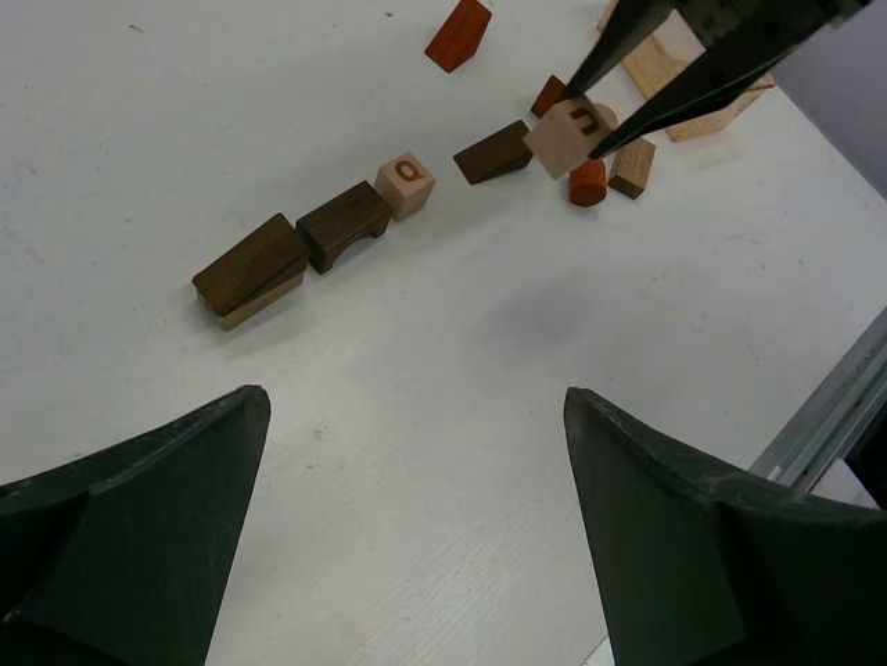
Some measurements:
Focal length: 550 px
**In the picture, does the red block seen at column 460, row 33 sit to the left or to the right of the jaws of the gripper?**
right

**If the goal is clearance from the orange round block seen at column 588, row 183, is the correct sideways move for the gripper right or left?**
left

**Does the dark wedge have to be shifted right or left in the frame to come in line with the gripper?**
left

